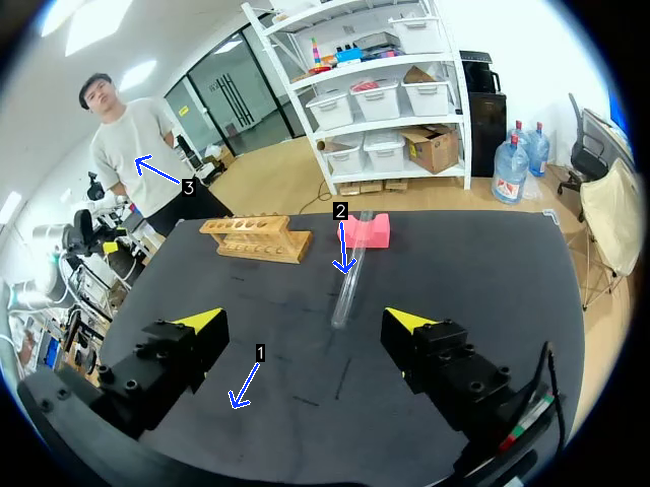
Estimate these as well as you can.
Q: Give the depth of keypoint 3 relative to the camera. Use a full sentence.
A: Keypoint 3 has a depth from the camera of 714 mm.
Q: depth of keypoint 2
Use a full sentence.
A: The estimated depth of keypoint 2 from the camera is 335 mm.
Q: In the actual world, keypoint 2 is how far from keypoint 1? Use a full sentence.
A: The Euclidean distance from keypoint 2 to keypoint 1 measures 280 mm.
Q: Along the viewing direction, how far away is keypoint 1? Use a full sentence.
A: Relative to the camera, keypoint 1 sits at a depth of 226 mm.
